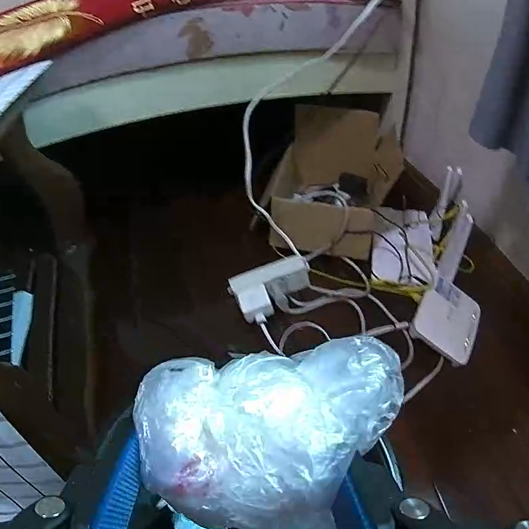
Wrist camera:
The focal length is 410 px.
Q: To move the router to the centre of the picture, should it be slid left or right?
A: left
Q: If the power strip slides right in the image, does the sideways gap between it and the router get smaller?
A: yes
